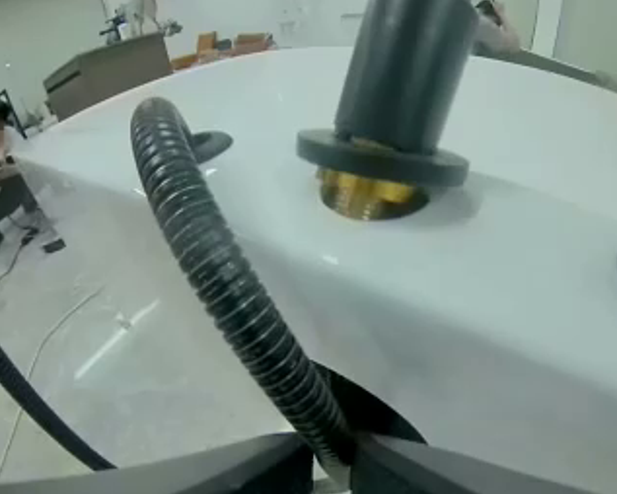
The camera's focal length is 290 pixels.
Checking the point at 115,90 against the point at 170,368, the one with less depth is the point at 170,368.
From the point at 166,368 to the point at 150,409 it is 112 millimetres.
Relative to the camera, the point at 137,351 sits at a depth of 744 millimetres.
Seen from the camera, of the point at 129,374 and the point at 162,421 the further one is the point at 129,374.
